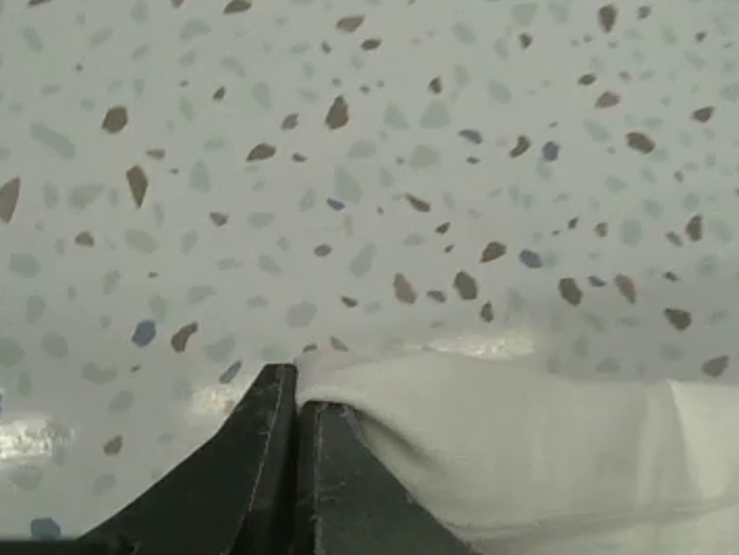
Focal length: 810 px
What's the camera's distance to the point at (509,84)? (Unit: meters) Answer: ~0.562 m.
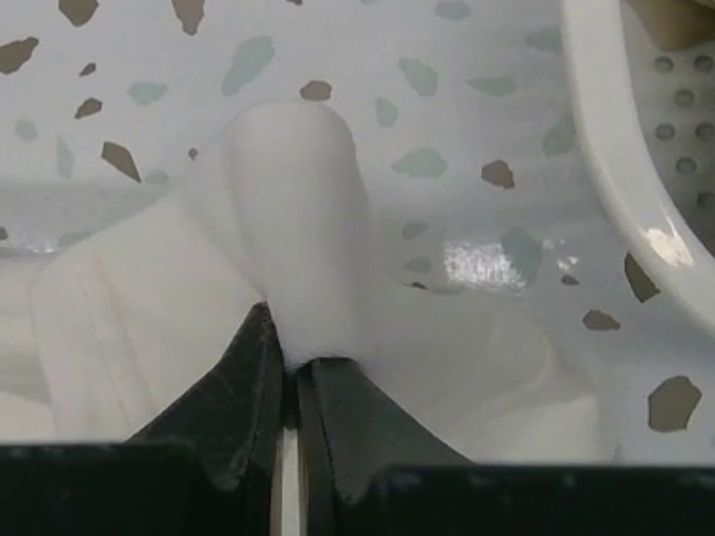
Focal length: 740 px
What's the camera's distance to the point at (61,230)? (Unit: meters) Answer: ~0.250 m.
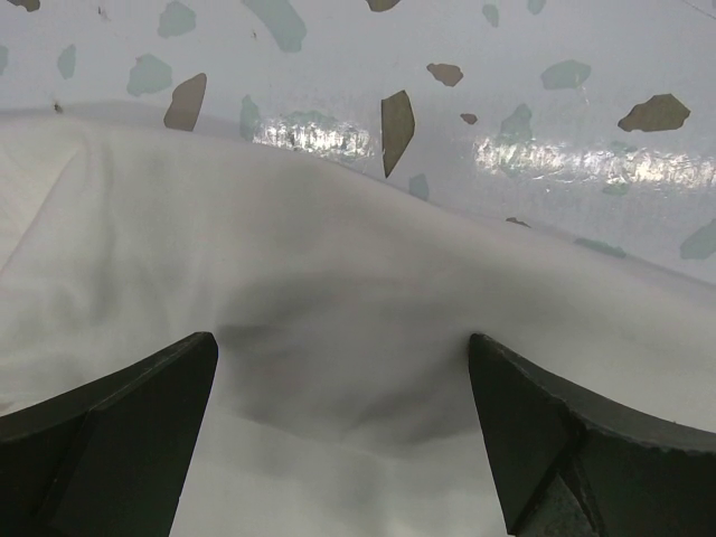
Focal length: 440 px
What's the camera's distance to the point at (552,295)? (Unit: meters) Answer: ~0.141 m.
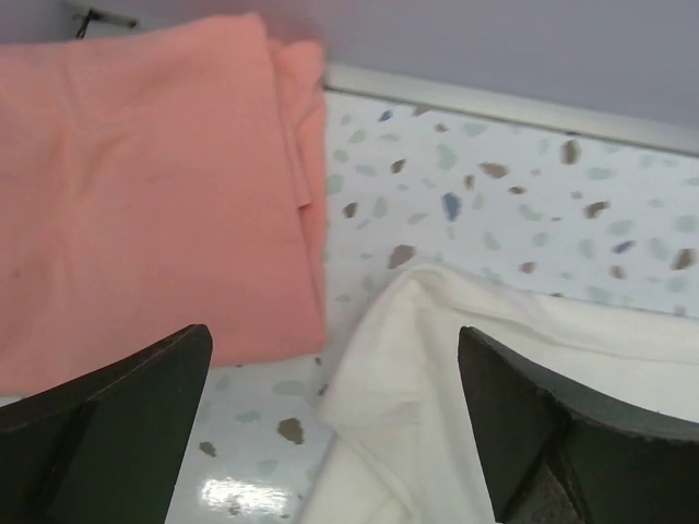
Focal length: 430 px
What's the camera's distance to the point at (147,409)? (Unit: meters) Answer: ~0.102 m.
